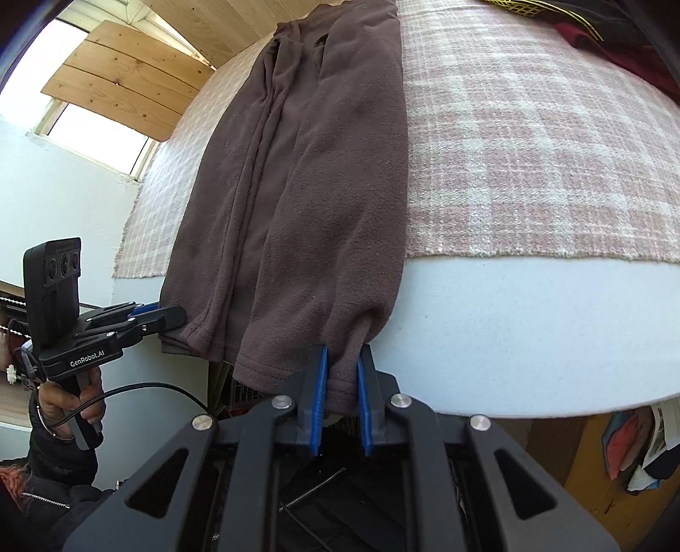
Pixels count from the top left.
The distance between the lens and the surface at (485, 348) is 104 mm.
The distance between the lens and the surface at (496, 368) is 99 mm.
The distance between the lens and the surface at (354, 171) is 125 mm.
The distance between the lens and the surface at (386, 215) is 113 mm.
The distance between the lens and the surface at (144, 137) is 512 mm.
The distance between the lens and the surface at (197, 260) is 187 mm.
